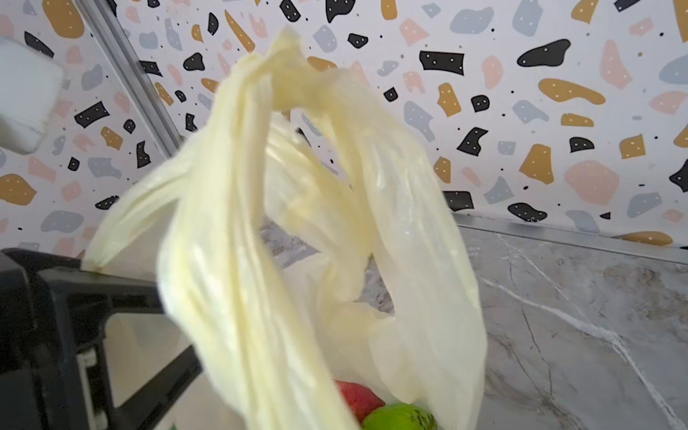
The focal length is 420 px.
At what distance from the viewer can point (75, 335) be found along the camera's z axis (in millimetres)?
133

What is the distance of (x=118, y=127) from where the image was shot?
2.361 ft

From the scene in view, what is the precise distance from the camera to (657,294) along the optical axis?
0.439m

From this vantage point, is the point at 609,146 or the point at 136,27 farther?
the point at 136,27

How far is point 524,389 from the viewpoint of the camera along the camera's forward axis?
0.403 meters

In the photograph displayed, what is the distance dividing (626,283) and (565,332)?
0.306ft

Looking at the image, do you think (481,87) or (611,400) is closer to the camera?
(611,400)

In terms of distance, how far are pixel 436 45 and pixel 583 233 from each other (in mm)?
287

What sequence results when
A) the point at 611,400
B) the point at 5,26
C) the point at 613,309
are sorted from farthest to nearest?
the point at 5,26
the point at 613,309
the point at 611,400

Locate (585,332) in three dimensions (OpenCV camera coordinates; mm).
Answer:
(253, 115, 429)

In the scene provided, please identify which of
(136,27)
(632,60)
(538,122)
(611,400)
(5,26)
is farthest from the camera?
(136,27)

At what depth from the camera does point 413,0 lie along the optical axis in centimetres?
46.5

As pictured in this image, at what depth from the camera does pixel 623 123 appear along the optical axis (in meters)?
0.445

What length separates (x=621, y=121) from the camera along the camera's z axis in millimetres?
443

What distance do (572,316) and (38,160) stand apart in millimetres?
740

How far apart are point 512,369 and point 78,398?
0.397 metres

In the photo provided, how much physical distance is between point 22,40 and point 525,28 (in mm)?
646

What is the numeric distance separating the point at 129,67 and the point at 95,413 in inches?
27.06

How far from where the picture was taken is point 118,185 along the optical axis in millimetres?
737

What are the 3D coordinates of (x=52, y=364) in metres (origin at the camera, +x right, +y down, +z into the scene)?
(-0.088, 0.043, 0.127)

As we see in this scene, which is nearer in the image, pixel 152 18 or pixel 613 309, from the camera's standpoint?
pixel 613 309

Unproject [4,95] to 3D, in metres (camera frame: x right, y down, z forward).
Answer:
(-0.107, -0.035, 0.136)

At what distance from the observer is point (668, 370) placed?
0.385m
